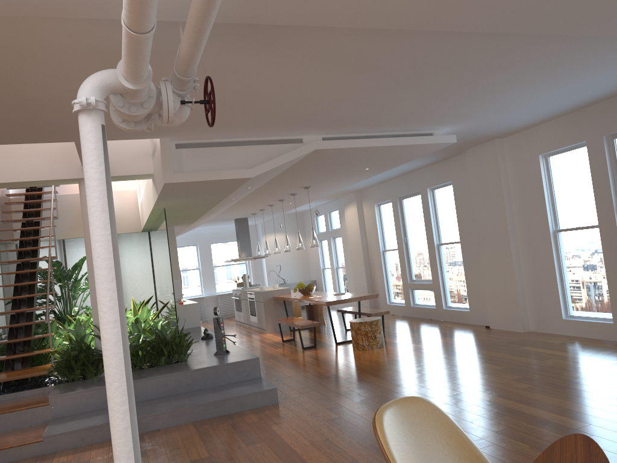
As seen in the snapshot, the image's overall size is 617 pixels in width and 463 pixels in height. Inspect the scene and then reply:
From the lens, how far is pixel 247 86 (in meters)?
3.99

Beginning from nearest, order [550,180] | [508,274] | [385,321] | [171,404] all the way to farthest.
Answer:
[171,404]
[550,180]
[508,274]
[385,321]

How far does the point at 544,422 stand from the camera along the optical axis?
383 centimetres

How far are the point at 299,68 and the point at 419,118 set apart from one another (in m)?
2.31

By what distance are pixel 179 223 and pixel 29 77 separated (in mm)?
6208

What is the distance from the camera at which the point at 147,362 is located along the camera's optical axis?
20.0ft

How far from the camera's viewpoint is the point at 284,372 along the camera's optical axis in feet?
21.9

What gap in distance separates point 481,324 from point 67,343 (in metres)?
5.93

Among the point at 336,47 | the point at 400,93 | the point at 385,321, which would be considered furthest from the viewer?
the point at 385,321

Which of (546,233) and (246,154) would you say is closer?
(246,154)

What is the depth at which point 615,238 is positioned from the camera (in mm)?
5991

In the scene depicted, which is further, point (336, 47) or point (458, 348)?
point (458, 348)

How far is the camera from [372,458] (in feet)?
11.7

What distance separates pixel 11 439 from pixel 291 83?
3.88 meters

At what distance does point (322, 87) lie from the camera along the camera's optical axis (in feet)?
13.9

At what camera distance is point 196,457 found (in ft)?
13.1

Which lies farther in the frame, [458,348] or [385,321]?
[385,321]

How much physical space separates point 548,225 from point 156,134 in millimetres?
4961

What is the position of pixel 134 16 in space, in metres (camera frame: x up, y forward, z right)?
(0.68, 1.70, -0.55)

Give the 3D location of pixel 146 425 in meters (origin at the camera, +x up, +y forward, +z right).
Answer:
(-1.76, 4.84, -1.47)

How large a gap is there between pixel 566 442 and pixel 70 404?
4.57 metres

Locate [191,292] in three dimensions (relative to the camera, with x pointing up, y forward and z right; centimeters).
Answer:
(-172, 1499, -329)

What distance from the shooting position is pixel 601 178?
6.08 m
